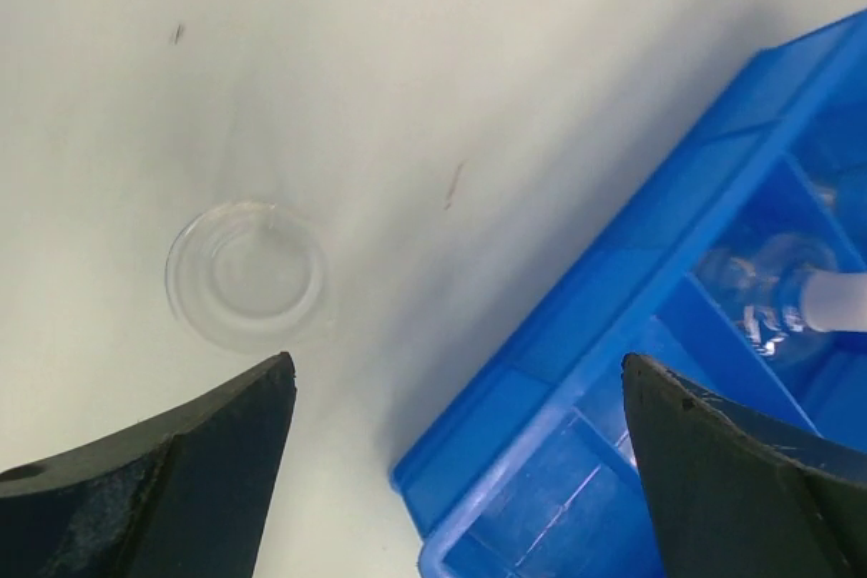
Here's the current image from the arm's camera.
finger-to-blue tray @ (520, 515) gap (cm):
19.2
